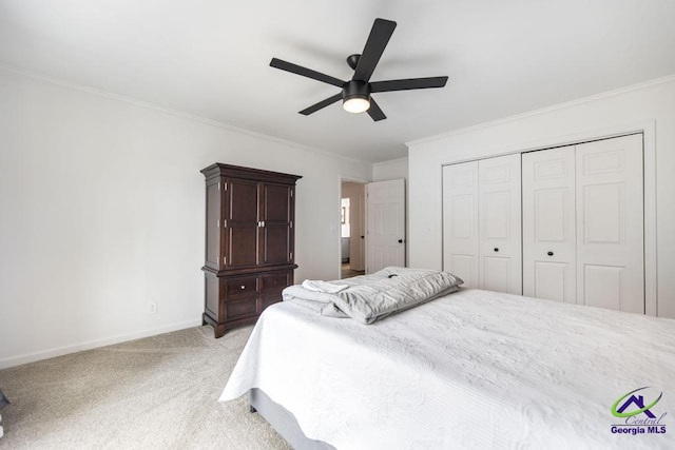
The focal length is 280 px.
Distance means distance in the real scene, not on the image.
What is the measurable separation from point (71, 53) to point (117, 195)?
1210 millimetres

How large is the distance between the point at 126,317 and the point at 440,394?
3104 millimetres

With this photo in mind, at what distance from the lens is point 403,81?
188cm

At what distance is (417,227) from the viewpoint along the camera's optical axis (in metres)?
4.10

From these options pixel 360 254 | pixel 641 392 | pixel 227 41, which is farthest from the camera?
pixel 360 254

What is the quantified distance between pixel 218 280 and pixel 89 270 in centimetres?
113

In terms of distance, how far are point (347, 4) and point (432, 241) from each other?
9.96ft

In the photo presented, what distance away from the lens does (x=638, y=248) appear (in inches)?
102

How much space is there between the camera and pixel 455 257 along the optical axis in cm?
376

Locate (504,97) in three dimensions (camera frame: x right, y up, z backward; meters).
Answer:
(1.64, 1.26, -2.77)

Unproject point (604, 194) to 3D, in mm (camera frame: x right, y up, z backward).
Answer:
(2612, 299, -2754)

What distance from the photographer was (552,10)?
5.48 feet

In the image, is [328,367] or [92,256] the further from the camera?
[92,256]

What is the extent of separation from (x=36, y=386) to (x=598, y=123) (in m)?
5.20

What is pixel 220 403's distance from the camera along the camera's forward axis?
1.85 metres

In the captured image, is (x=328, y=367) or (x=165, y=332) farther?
(x=165, y=332)

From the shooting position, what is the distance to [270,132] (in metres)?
3.75

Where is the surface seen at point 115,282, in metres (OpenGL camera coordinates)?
(-2.16, -0.57, -2.75)

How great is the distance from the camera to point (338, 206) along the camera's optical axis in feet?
15.7

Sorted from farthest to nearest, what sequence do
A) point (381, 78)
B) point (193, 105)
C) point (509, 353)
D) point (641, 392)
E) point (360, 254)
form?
point (360, 254), point (193, 105), point (381, 78), point (509, 353), point (641, 392)

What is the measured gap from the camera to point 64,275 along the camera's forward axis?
250cm

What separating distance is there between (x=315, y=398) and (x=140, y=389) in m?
1.56

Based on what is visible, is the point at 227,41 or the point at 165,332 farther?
the point at 165,332
